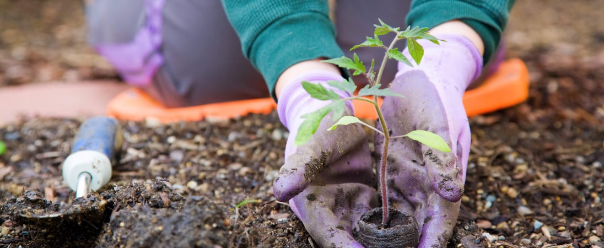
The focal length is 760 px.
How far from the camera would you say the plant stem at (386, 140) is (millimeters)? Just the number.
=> 543
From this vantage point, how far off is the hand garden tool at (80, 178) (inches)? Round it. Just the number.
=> 26
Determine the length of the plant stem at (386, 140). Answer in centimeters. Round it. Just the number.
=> 14
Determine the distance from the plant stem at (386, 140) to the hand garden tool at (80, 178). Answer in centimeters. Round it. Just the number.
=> 28
